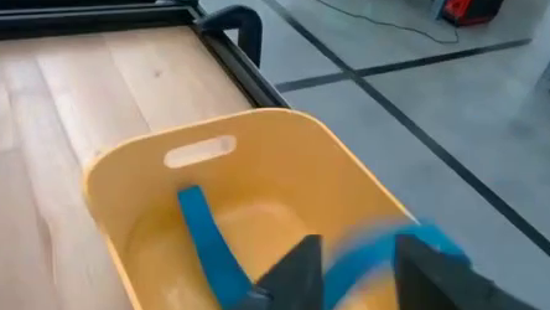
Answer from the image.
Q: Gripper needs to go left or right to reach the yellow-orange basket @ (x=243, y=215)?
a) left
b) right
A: a
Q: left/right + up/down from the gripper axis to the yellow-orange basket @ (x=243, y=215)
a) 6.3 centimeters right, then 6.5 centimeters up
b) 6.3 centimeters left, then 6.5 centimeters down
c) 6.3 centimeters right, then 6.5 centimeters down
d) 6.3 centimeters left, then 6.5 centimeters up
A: b
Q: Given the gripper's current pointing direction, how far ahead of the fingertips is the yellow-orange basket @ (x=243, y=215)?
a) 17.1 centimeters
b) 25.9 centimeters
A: a
